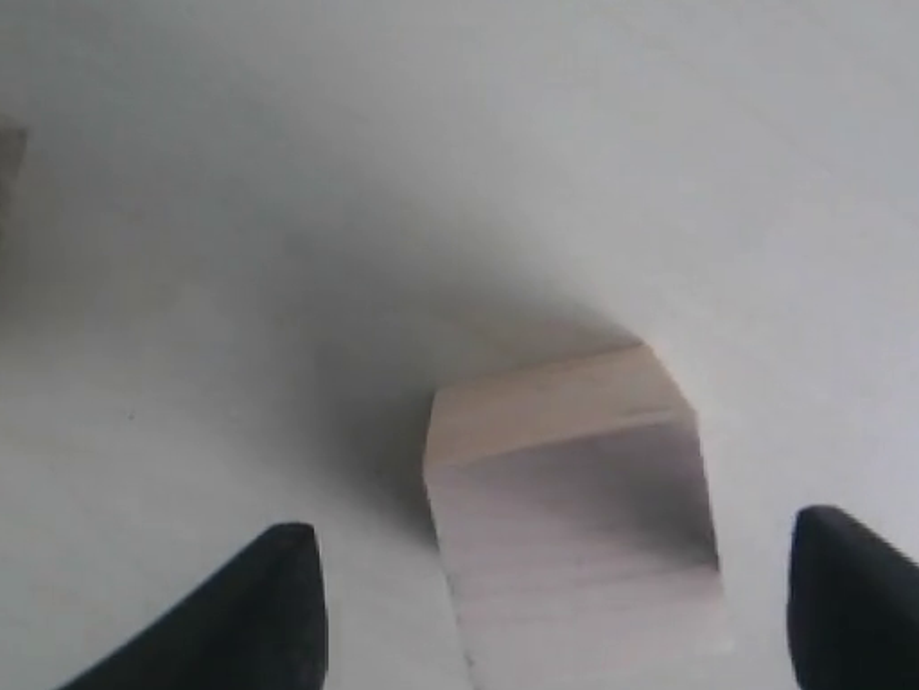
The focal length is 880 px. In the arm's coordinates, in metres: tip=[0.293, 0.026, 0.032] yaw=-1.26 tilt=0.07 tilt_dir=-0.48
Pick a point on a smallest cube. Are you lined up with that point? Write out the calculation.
Smallest cube: at (571, 521)
Where the gripper would land: (548, 554)
Error right in the image ~ 0.004 m
Error up in the image ~ 0.005 m
Image right, in the arm's axes = (cos(yaw), sin(yaw)) = (cos(-1.26), sin(-1.26)) = (0.306, -0.952)
Image up, in the arm's axes = (-sin(yaw), cos(yaw)) = (0.952, 0.306)
Move = error right * image right + error up * image up = 0.004 * (0.306, -0.952) + 0.005 * (0.952, 0.306) = (0.006, -0.002) m
Target = tip + move = (0.293, 0.026) + (0.006, -0.002) = (0.299, 0.024) m
Distance to move = sqrt(0.006**2 + (-0.002)**2) = 0.006 m
Lined up (within 0.02 m)? 0.006 < 0.02, so yes
